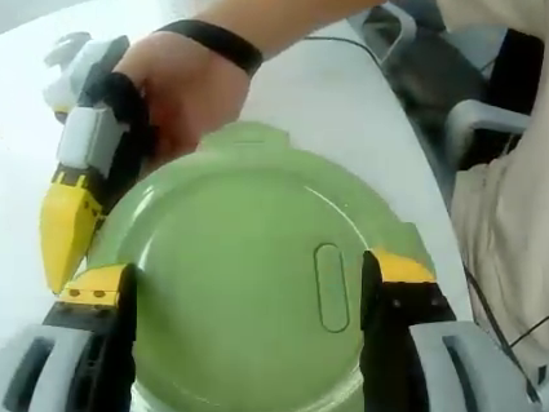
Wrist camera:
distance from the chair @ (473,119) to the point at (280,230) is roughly 49 cm
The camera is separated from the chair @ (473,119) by 40 cm.
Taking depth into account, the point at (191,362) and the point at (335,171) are 12 cm apart.
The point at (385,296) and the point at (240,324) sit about 6 cm from each other.
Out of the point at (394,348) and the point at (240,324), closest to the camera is the point at (394,348).
